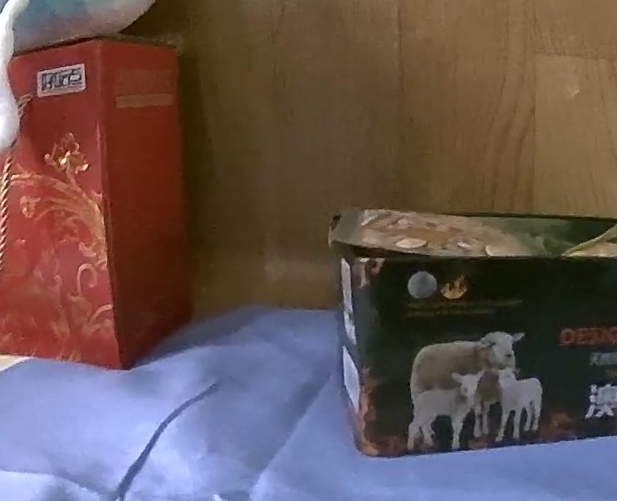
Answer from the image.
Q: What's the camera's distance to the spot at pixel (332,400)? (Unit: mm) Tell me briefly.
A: The depth of the spot at pixel (332,400) is 289 mm.
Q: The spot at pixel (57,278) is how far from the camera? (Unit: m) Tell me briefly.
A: The spot at pixel (57,278) sits 0.35 m from the camera.
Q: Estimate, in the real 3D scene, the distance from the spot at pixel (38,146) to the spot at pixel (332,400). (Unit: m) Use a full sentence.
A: Measured point to point, the spot at pixel (38,146) and the spot at pixel (332,400) are 0.22 m apart.
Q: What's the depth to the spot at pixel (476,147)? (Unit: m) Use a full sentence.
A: The range from the camera to the spot at pixel (476,147) is 0.41 m.
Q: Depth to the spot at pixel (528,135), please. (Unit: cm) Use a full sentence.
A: The spot at pixel (528,135) appears at a camera distance of 40 cm.
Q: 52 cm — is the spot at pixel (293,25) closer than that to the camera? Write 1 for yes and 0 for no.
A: 1
